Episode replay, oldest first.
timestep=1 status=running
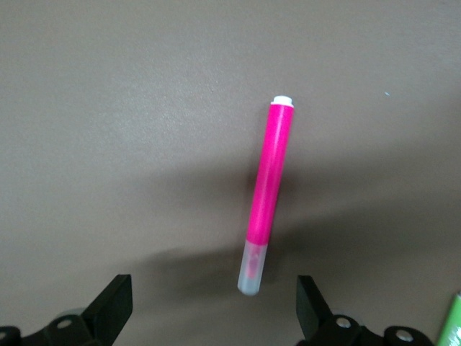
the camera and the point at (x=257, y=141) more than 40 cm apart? no
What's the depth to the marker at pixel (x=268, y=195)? 17.5 cm
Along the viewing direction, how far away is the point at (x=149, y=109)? 17.7 cm
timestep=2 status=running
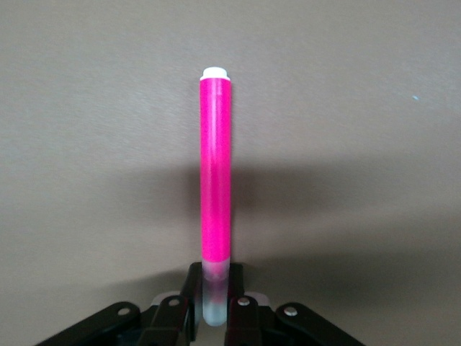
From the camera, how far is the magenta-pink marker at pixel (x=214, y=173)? 13.0 cm
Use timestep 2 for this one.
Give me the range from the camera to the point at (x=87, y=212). 14.7 cm
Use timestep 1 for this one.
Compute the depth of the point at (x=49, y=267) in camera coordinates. 19.1 cm
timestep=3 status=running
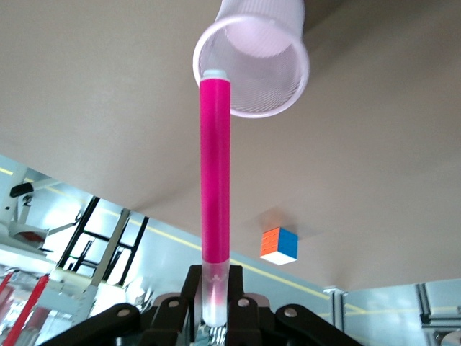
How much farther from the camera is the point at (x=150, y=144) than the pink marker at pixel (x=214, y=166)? 32.9 cm
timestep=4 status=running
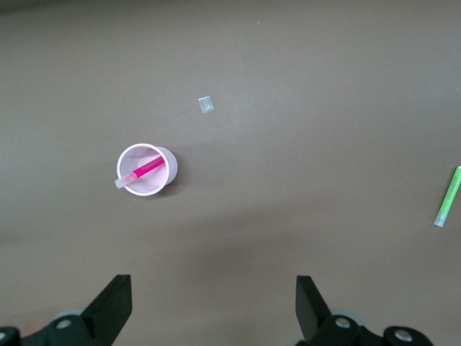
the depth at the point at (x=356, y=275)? 59.3 cm
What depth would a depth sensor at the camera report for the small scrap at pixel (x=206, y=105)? 55.5 cm
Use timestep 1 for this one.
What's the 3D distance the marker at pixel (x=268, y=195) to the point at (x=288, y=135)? 4.1 cm
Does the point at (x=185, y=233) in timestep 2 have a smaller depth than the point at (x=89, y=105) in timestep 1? yes
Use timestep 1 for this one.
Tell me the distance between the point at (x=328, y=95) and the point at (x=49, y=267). 21.9 cm
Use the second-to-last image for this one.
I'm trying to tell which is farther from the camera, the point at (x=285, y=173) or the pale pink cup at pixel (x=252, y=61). the point at (x=285, y=173)
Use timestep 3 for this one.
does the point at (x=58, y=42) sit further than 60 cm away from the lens no
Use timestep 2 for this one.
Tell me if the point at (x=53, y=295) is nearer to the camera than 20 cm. yes
